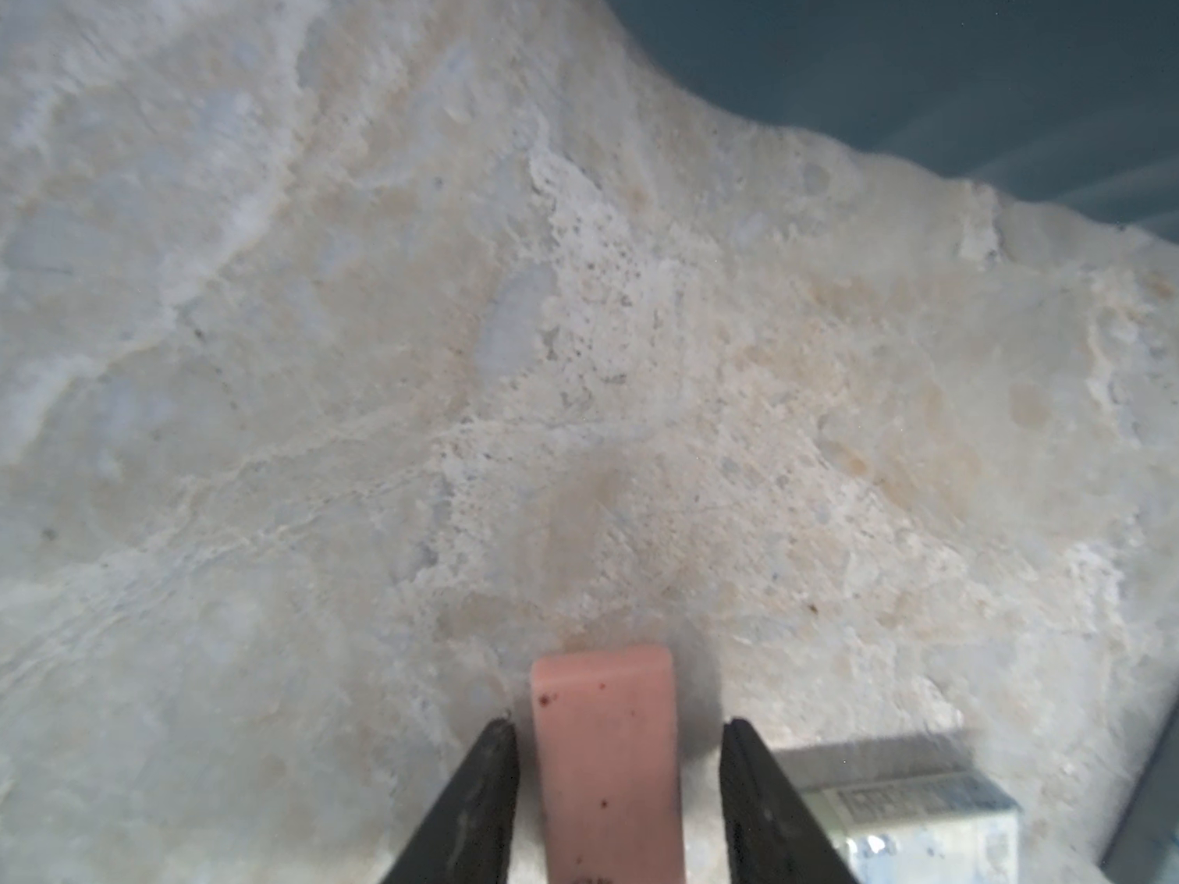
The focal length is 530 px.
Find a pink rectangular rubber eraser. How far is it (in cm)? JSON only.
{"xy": [605, 696], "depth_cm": 8.9}
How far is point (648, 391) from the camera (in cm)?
9.5
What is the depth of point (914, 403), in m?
0.10
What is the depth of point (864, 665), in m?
0.10
